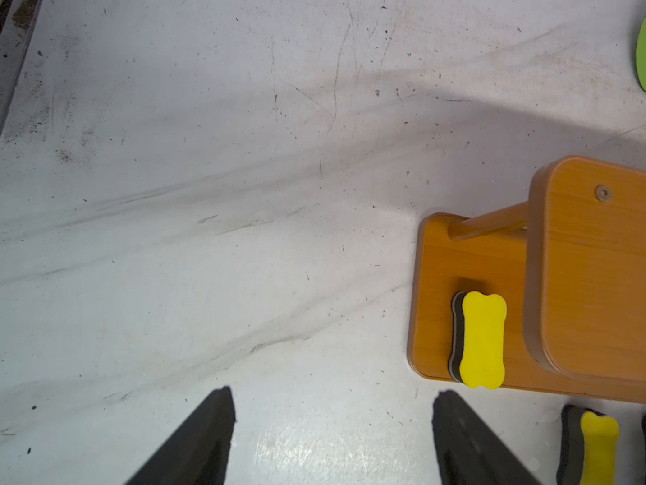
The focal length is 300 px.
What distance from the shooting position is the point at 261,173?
0.885 ft

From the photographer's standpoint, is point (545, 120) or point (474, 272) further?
point (545, 120)

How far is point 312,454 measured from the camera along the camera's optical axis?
250mm

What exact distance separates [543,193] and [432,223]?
13.6 cm

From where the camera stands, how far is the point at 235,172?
0.268m

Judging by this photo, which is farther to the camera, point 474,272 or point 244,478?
point 474,272

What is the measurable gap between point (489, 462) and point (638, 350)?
0.128 meters

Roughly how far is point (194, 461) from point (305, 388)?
0.194 meters

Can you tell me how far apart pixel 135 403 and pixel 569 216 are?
0.305m

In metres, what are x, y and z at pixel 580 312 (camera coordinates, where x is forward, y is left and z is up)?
(0.131, -0.116, -0.029)

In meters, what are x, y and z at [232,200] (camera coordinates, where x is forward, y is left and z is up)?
(0.265, 0.077, 0.034)

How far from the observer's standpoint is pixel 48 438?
0.768 feet

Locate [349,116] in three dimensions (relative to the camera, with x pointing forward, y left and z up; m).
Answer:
(0.284, -0.026, 0.112)

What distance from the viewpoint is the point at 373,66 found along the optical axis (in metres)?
0.291

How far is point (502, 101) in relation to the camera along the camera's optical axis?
0.992ft

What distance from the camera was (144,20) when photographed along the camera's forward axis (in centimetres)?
27.4

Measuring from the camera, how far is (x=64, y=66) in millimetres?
263

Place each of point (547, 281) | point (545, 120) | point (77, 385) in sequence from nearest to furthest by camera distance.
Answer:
point (547, 281)
point (77, 385)
point (545, 120)

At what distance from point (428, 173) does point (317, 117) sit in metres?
0.115

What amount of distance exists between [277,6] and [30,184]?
0.834ft

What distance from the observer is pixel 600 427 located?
0.258 m

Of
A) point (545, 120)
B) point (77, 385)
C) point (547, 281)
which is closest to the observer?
point (547, 281)
